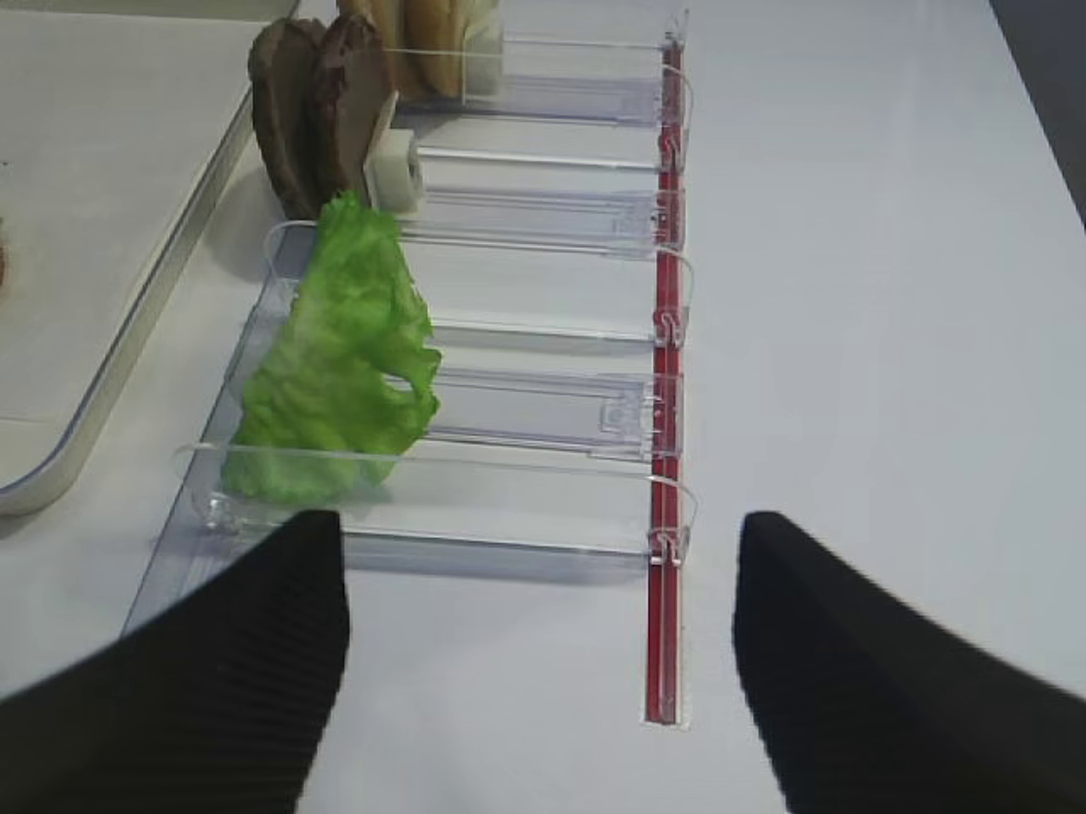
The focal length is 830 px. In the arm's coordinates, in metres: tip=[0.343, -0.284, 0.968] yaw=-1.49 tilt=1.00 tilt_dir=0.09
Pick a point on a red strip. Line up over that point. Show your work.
Red strip: pixel (669, 423)
Going straight down, the gripper lands at: (555, 775)
Error right in the image ≈ 0.048 m
Error up in the image ≈ 0.132 m
Image right, in the arm's axes = (cos(yaw), sin(yaw)) = (cos(-1.49), sin(-1.49)) = (0.081, -0.997)
Image up, in the arm's axes = (-sin(yaw), cos(yaw)) = (0.997, 0.081)
Move = error right * image right + error up * image up = 0.048 * (0.081, -0.997) + 0.132 * (0.997, 0.081) = (0.135, -0.037) m
Goal = tip + move = (0.343, -0.284) + (0.135, -0.037) = (0.478, -0.321) m
Length of the move = sqrt(0.135^2 + (-0.037)^2) = 0.140 m
Lined up before moving (within 0.02 m)? 0.140 >= 0.02, so no
